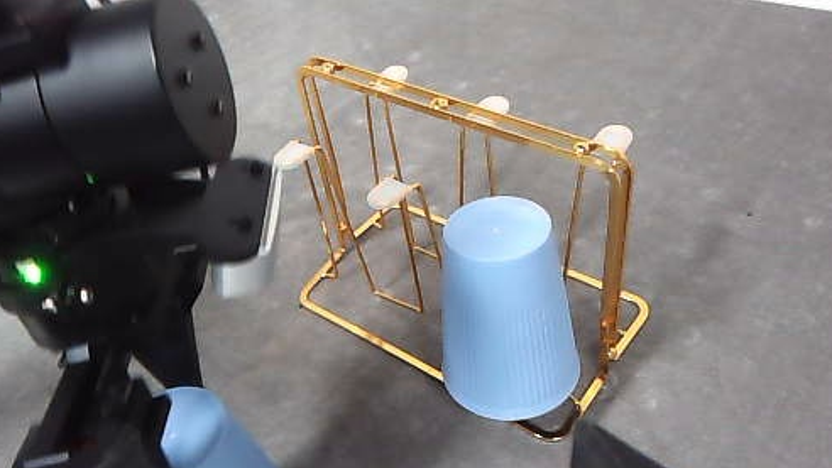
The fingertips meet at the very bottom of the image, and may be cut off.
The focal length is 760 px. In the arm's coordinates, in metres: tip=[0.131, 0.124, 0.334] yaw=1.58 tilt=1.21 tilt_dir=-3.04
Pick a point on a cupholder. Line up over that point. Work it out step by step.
Cupholder: at (359, 83)
Where the gripper would land: below the image
Gap right in the image ≈ -0.029 m
Gap up in the image ≈ 0.347 m
Image right, in the arm's axes = (cos(yaw), sin(yaw)) = (cos(1.58), sin(1.58)) = (-0.009, 1.000)
Image up, in the arm's axes = (-sin(yaw), cos(yaw)) = (-1.000, -0.009)
Move = gap right · image right + gap up · image up = -0.029 · (-0.009, 1.000) + 0.347 · (-1.000, -0.009) = (-0.347, -0.032) m
Target = tip + move = (0.131, 0.124) + (-0.347, -0.032) = (-0.216, 0.092) m
Distance to move = √((-0.347)² + (-0.032)²) = 0.348 m
Lined up before the move (within 0.02 m)? 0.348 ≥ 0.02, so no
